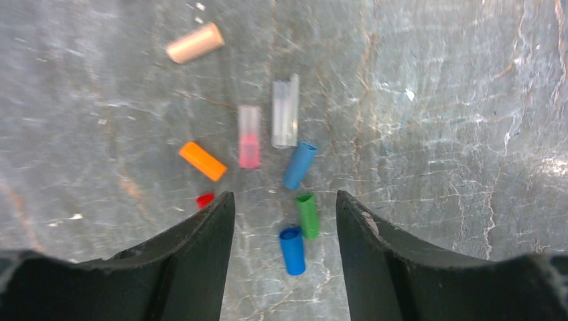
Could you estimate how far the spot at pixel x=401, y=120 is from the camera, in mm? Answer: 175 mm
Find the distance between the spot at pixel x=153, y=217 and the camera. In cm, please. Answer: 21.7 cm
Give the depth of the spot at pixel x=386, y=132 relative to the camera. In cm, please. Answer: 17.9 cm
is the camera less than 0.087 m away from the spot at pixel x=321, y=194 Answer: no
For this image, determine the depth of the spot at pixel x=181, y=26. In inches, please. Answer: 6.7 in
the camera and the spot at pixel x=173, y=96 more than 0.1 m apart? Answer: yes
